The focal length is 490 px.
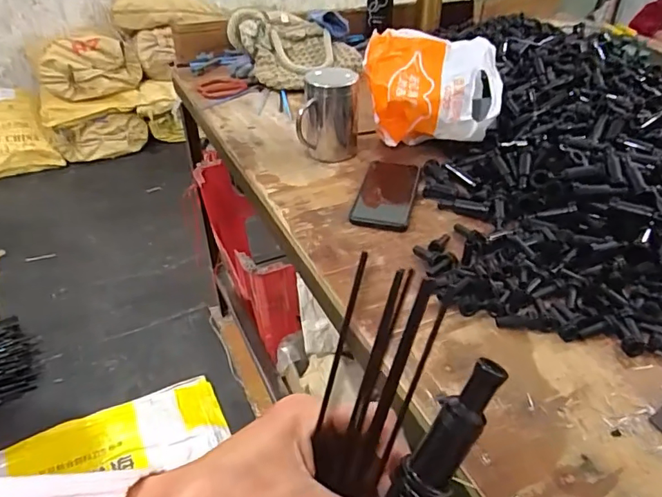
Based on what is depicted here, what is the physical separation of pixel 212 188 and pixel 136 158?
1.12 m

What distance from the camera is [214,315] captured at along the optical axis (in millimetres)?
1478

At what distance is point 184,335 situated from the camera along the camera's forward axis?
145.7cm

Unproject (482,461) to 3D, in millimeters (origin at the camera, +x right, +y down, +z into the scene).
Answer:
(114, 160, 371)

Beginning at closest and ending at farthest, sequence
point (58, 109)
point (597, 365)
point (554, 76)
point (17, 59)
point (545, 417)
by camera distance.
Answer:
point (545, 417)
point (597, 365)
point (554, 76)
point (58, 109)
point (17, 59)

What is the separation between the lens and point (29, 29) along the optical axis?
2269 millimetres

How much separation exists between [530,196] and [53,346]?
131.3 cm

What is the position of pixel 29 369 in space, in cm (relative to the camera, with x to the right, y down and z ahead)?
(-78.4, 31.4, 128.2)

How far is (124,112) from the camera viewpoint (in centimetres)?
210.7

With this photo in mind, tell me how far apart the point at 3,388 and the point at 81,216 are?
86.4 centimetres

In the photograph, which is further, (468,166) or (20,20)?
(20,20)

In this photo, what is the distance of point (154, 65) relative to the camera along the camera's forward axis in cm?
207.7

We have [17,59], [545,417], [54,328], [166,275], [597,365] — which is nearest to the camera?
[545,417]

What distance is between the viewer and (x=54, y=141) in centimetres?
204.5

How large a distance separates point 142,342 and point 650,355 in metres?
1.30

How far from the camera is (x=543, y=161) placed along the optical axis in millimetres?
653

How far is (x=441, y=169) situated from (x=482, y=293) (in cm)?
25.1

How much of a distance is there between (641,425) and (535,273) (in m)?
0.18

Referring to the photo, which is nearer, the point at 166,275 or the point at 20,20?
the point at 166,275

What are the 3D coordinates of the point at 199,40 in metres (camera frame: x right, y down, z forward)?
(-0.286, -0.454, 1.078)

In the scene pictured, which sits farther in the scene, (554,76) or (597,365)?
(554,76)

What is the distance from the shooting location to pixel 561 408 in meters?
0.41

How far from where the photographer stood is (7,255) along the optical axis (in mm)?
1672
